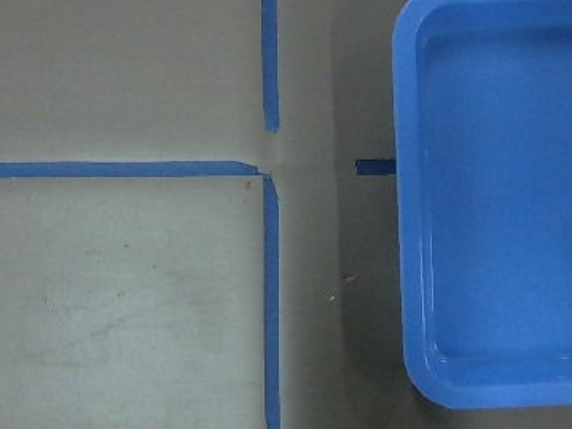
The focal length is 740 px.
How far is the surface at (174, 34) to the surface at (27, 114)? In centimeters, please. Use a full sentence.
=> The straight-line distance between the surface at (174, 34) and the surface at (27, 114) is 11.0 cm.
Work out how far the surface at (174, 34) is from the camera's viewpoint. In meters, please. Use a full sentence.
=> The estimated depth of the surface at (174, 34) from the camera is 0.484 m.
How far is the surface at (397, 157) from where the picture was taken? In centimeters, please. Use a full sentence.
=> The distance between the lens and the surface at (397, 157) is 45.7 cm.
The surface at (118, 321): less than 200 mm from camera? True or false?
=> False.
